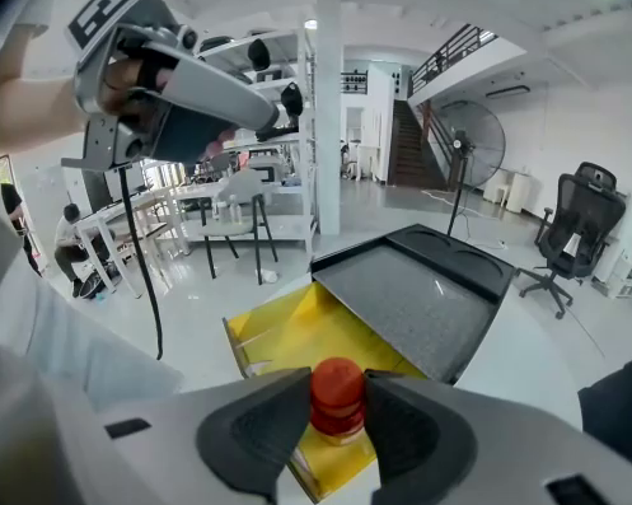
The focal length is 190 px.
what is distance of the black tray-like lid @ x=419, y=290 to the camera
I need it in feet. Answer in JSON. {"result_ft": 0.7}
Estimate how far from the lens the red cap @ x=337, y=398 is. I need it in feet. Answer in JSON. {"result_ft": 0.3}
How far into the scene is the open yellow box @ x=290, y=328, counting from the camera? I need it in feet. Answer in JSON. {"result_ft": 0.8}
